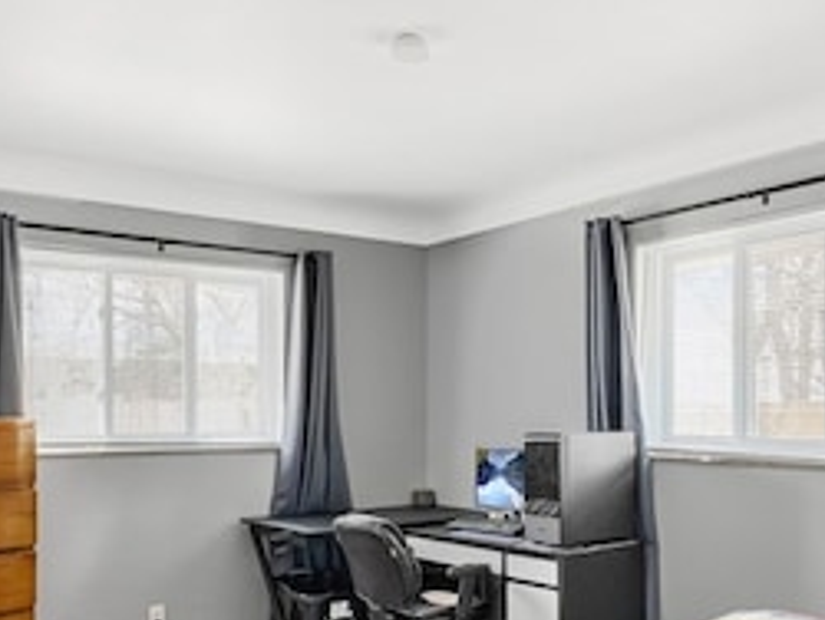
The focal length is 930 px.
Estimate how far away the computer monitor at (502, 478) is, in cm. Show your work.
Edges: (506, 446), (506, 517)
Physical span ≈ 34.9 cm
Span in the image = 517 - 446 = 71 px
Depth = focal length * physical span / span in the image = 930 * 34.9 / 71 = 457.1 cm
